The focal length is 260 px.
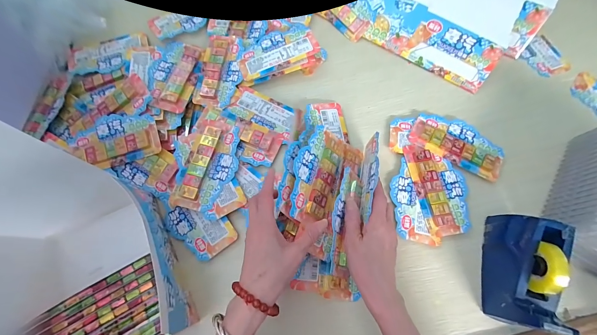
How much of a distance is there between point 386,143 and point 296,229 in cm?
21.2

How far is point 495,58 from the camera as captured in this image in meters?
0.454

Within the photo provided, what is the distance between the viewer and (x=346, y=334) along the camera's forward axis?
0.357m

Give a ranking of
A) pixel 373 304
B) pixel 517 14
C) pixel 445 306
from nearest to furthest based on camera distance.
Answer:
pixel 373 304
pixel 445 306
pixel 517 14

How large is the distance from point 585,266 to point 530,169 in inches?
6.27

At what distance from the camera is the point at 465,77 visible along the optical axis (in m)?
0.473

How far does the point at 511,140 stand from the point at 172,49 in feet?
2.083

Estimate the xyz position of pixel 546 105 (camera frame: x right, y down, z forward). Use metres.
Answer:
(0.432, -0.108, 0.461)

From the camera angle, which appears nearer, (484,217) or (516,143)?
(484,217)

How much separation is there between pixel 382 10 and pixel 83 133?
554mm

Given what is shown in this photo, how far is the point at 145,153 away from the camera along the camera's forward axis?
0.407 meters

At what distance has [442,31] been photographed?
0.470 m

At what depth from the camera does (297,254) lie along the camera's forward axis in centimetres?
28.9

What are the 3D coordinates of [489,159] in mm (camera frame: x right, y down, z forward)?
(301, -12, 417)

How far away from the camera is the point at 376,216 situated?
1.101 ft

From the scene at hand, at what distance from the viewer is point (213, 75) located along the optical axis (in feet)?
1.518

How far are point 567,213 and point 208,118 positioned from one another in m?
0.536

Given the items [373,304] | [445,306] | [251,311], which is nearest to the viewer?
[251,311]

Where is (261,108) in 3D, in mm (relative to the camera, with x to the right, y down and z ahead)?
(-65, -103, 459)

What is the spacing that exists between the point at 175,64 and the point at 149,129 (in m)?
0.139

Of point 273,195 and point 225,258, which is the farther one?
point 225,258

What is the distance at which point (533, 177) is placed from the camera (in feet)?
1.452
